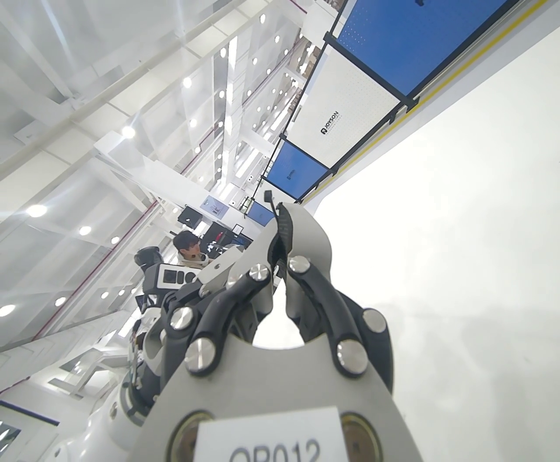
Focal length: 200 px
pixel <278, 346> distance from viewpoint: 43 cm
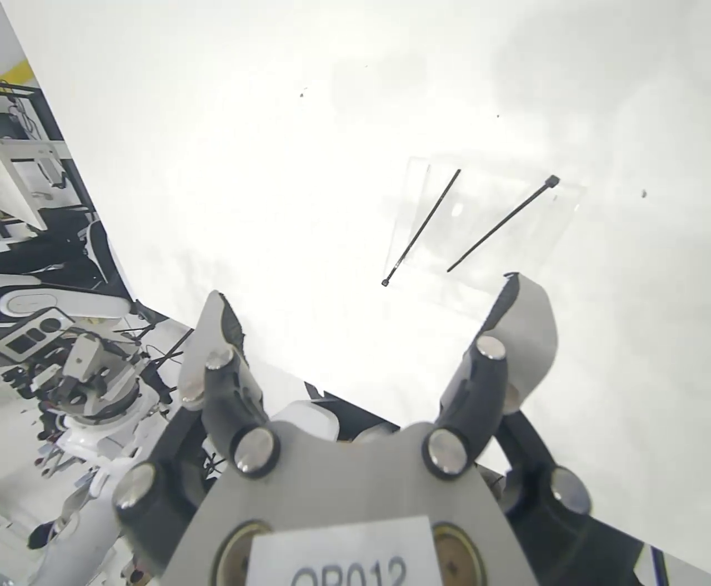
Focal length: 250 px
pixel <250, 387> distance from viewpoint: 8 cm
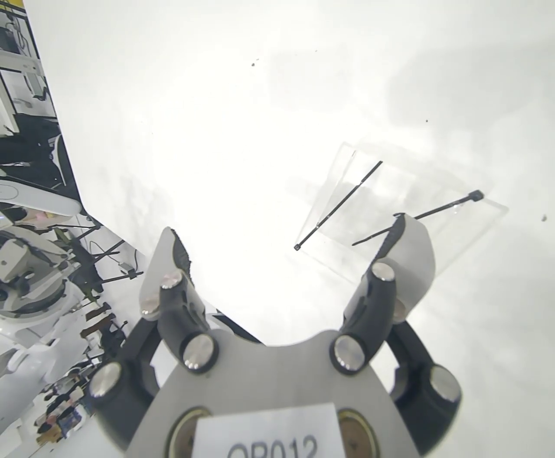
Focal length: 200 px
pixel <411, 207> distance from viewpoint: 15 cm
